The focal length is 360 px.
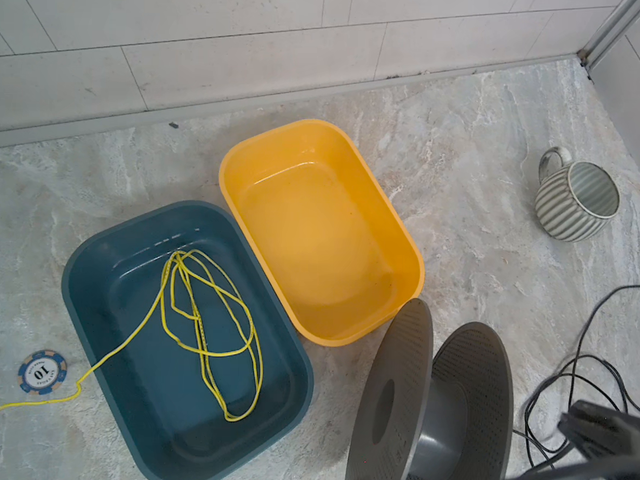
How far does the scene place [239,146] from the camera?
1.428 feet

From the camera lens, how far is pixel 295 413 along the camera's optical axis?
33.8cm

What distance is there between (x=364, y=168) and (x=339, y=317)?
0.557 feet

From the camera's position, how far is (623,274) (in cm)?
50.3

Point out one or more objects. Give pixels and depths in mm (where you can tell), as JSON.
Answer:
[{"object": "teal bin", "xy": [92, 247], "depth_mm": 380}, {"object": "thin yellow-green cord", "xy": [209, 353]}, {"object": "yellow bin", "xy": [316, 236], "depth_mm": 471}]

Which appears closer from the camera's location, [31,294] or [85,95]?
[31,294]

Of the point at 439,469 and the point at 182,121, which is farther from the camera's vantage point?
the point at 182,121

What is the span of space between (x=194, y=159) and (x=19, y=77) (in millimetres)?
180

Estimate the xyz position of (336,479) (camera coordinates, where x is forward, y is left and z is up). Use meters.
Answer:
(0.367, -0.018, -0.243)

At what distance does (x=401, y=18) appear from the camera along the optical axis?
53.5 centimetres

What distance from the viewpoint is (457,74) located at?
62.7cm

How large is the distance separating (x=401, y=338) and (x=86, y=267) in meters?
0.309

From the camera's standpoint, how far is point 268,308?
409 mm

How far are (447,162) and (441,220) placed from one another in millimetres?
94

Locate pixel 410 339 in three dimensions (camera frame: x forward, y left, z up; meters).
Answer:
(0.290, -0.077, -0.079)

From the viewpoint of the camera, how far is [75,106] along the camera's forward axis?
0.510 m

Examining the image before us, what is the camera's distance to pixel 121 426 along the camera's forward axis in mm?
317

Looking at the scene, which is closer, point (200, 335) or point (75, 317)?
point (75, 317)
